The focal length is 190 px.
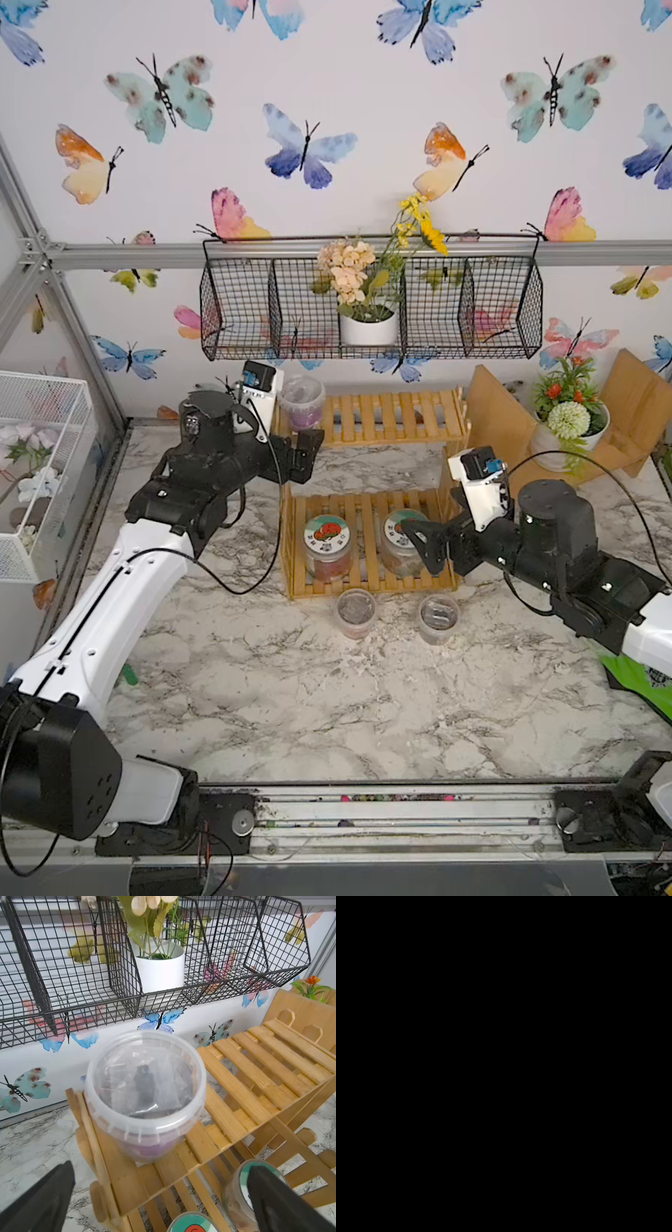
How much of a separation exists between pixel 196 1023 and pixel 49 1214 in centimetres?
51.9

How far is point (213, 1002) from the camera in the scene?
538 mm

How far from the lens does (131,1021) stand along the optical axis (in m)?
0.454

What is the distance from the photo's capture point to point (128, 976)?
252mm

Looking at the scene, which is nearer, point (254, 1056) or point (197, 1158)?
point (197, 1158)

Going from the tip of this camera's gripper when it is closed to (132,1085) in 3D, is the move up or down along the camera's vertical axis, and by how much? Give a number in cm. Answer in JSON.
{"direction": "up", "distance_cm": 4.1}

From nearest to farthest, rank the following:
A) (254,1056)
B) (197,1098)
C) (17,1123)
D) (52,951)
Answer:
(197,1098)
(254,1056)
(52,951)
(17,1123)

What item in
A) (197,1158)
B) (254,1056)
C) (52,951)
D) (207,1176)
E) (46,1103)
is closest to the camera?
(197,1158)

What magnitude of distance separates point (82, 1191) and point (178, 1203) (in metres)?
0.184

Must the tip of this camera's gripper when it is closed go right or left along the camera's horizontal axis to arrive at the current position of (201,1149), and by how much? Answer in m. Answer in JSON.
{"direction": "right", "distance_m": 0.029}

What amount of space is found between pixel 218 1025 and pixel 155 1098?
54.0 centimetres

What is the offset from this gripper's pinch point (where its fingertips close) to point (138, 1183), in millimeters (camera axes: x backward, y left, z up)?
(-31, 16, -24)

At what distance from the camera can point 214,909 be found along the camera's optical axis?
358 millimetres

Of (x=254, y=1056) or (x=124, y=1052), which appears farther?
(x=254, y=1056)

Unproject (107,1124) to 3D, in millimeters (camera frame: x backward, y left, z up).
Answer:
(-86, 28, -26)

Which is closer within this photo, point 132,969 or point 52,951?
point 132,969

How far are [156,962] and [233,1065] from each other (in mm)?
152

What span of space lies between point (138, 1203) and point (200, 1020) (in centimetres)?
49.3

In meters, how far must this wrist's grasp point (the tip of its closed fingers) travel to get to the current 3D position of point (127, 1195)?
0.044

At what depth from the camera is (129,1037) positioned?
0.377ft

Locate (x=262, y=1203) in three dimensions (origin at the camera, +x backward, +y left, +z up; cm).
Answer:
(-8.3, -4.1, -5.7)

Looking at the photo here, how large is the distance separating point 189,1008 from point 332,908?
47.8 centimetres

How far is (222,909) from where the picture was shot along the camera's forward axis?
36.6 cm

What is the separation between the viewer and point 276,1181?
80mm

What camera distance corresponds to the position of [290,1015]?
0.867ft

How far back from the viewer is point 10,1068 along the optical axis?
0.376 m

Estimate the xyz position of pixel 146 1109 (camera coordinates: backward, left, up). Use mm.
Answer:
(-91, 11, -21)
